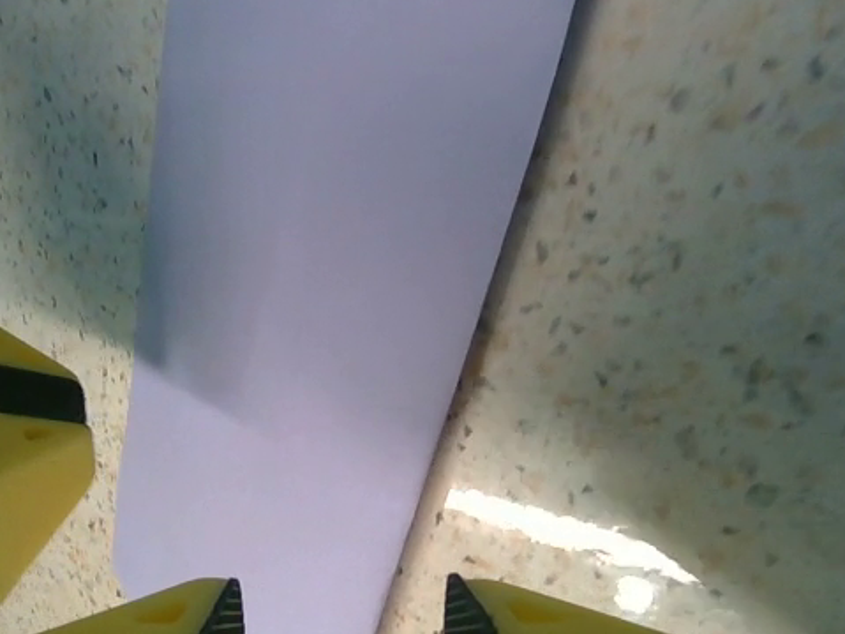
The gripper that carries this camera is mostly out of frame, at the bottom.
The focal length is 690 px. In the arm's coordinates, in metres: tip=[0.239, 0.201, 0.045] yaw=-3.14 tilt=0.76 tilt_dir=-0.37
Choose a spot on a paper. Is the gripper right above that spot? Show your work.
Paper: pixel (360, 69)
Where the gripper would land: (488, 519)
Offset right in the picture: about -0.027 m
Offset up in the picture: about 0.077 m
Picture right, in the arm's axes = (cos(yaw), sin(yaw)) = (cos(-3.14), sin(-3.14)) = (-1.000, -0.002)
Picture up, in the arm's axes = (-sin(yaw), cos(yaw)) = (0.002, -1.000)
Move = offset right * picture right + offset up * picture up = -0.027 * (-1.000, -0.002) + 0.077 * (0.002, -1.000) = (0.027, -0.077) m
New position = tip + move = (0.239, 0.201) + (0.027, -0.077) = (0.266, 0.124) m
Distance to move = sqrt(0.027^2 + (-0.077)^2) = 0.082 m
Lined up (within 0.02 m)? 0.082 >= 0.02, so no
